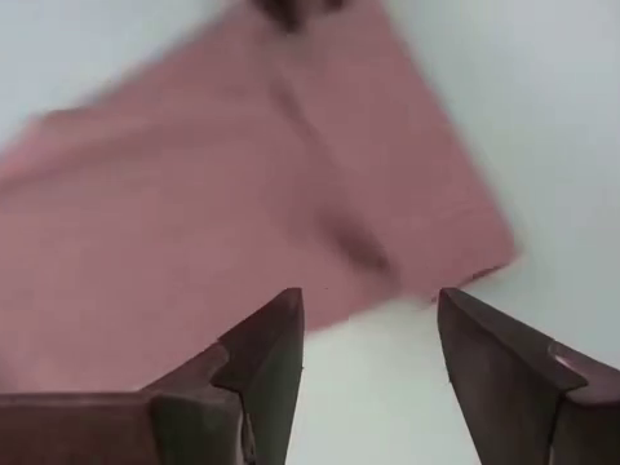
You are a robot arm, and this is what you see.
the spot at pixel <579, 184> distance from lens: 20.7 cm
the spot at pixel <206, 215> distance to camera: 27.6 cm
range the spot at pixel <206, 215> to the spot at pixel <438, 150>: 15.0 cm
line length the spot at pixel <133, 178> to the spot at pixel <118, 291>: 7.8 cm
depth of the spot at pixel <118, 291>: 28.9 cm
